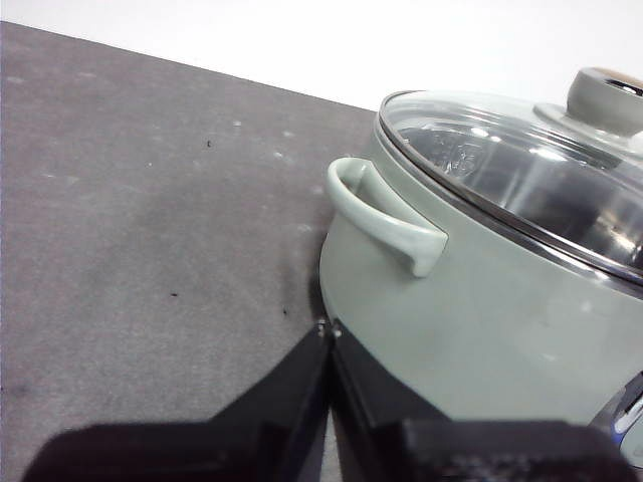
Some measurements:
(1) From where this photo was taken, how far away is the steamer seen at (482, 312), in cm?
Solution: 20.3
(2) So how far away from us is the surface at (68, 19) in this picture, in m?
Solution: 0.667
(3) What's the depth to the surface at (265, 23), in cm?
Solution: 70.9
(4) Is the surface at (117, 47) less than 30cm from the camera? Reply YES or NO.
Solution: NO.
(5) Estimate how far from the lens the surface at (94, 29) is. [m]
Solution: 0.680
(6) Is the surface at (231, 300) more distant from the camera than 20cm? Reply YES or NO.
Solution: YES.
